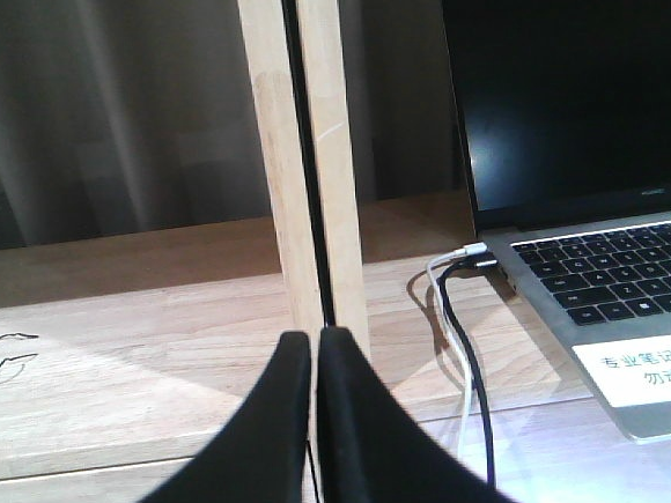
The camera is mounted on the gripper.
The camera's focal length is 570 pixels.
Camera distance of the surface at 54,170, in cm? Use a full sentence.
Answer:
The camera sees the surface at 54,170 at a depth of 64.4 cm.
Camera distance of the surface at 174,259, in cm? Use a full sentence.
Answer:
The camera sees the surface at 174,259 at a depth of 53.9 cm.
Camera distance of the surface at 7,244, in cm? Use a full sentence.
Answer:
The camera sees the surface at 7,244 at a depth of 67.3 cm.
Camera distance of the surface at 575,346, in cm? Use a full sentence.
Answer:
The camera sees the surface at 575,346 at a depth of 36.0 cm.
Camera distance of the surface at 199,43, in cm? Use a full sentence.
Answer:
The camera sees the surface at 199,43 at a depth of 60.6 cm.
Camera distance of the surface at 463,139, in cm? Use a full sentence.
Answer:
The camera sees the surface at 463,139 at a depth of 49.3 cm.
